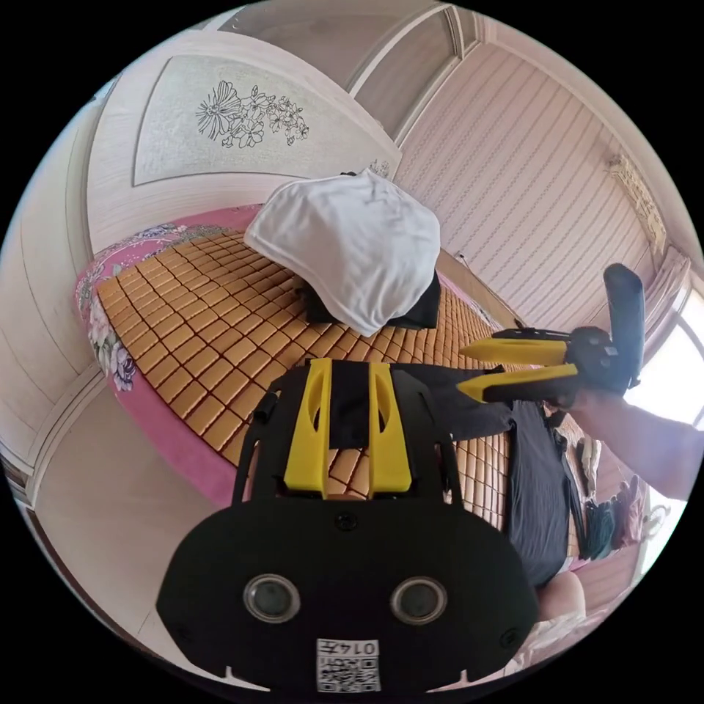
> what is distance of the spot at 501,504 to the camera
Seen from the camera, the spot at 501,504 lies at a depth of 0.301 m.
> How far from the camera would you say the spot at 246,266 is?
From the viewpoint of this photo, the spot at 246,266 is 0.376 m away.
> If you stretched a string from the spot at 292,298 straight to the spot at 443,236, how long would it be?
The segment joining the spot at 292,298 and the spot at 443,236 has a length of 1.991 m.
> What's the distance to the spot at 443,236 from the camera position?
Along the camera's viewing axis, the spot at 443,236 is 1.722 m out.
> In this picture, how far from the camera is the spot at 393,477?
In this image, the depth of the spot at 393,477 is roughly 0.063 m.
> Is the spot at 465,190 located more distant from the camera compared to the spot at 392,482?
Yes
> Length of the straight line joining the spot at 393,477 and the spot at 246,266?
Going straight from the spot at 393,477 to the spot at 246,266 covers 0.461 m.
